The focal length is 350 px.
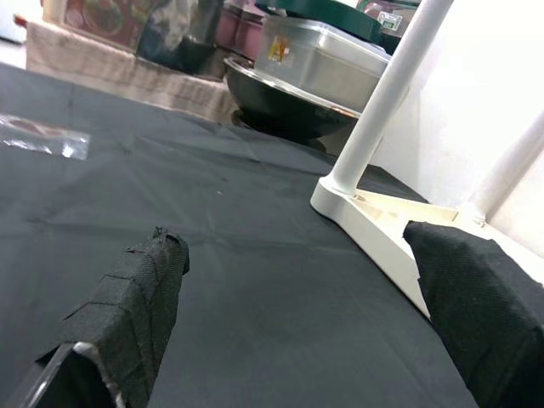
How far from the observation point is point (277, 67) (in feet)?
2.806

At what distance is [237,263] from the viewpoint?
0.955ft

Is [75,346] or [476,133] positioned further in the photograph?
[476,133]

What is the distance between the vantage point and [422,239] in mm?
94

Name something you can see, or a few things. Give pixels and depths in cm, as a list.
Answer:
- lidded bin (331, 55): 75.6 cm
- black bowl (289, 94): 76.7 cm

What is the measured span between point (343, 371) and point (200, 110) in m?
0.927

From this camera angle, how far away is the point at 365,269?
14.76 inches

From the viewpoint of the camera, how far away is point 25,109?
15.15 inches

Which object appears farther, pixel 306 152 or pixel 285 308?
pixel 306 152

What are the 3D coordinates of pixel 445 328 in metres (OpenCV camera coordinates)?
(0.041, 0.031, 0.083)

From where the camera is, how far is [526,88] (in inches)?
24.71

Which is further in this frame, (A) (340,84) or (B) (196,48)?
(B) (196,48)

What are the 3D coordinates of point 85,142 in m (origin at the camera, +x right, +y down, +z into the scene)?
(-0.207, -0.064, 0.370)

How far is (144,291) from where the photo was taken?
7.1 cm

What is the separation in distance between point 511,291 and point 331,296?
0.814ft

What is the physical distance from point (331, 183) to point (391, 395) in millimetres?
275

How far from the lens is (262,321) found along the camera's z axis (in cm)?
24.3

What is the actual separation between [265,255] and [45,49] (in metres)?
0.871
